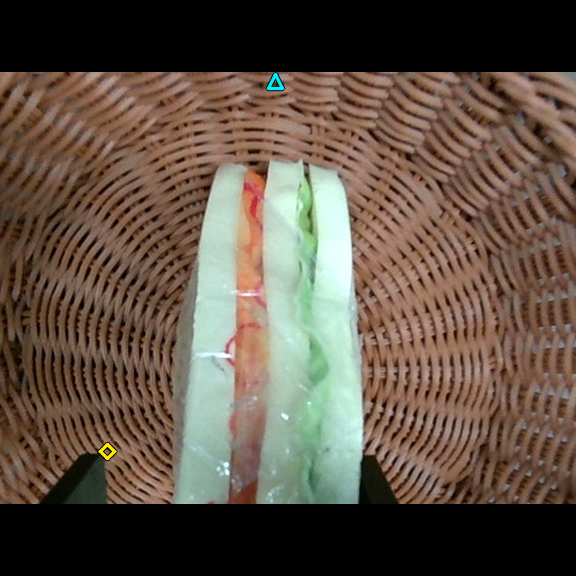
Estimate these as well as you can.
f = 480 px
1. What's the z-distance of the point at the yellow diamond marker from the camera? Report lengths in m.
0.21 metres.
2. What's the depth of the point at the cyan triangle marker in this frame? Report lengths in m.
0.19 metres.
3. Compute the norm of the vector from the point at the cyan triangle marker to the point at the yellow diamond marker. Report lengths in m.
0.18 metres.
